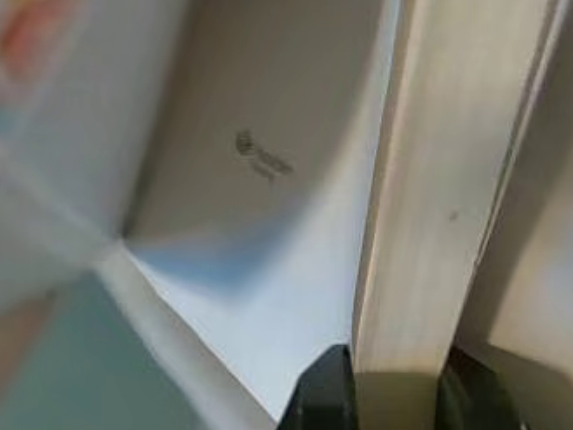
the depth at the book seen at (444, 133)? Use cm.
About 8.2 cm.
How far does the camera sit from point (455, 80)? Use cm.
The camera is 8.0 cm from point (455, 80).
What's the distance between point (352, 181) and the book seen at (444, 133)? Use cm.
About 3.5 cm, straight-line.
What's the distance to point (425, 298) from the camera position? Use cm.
About 9.0 cm from the camera.
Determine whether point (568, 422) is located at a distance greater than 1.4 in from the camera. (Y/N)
Y.
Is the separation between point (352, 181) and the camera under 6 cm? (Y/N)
N.
